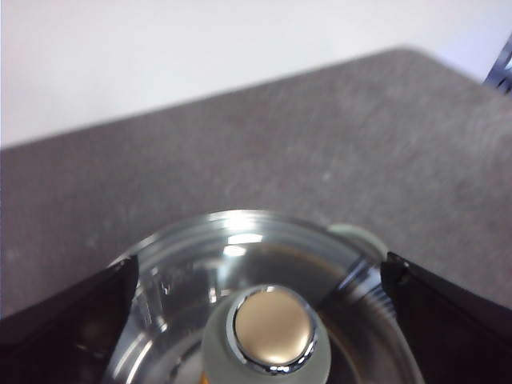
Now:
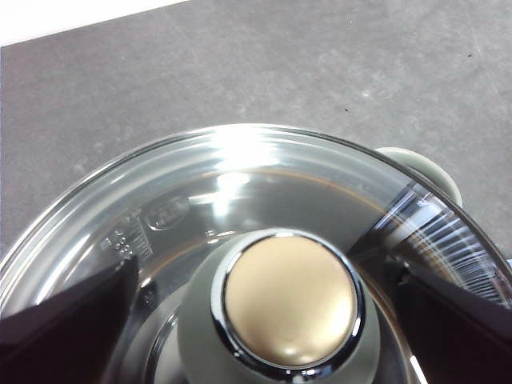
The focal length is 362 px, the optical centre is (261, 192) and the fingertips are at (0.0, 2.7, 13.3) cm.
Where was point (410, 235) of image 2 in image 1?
[364, 295]
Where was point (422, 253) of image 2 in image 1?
[374, 309]
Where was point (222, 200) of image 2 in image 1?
[223, 266]
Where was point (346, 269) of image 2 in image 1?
[307, 311]
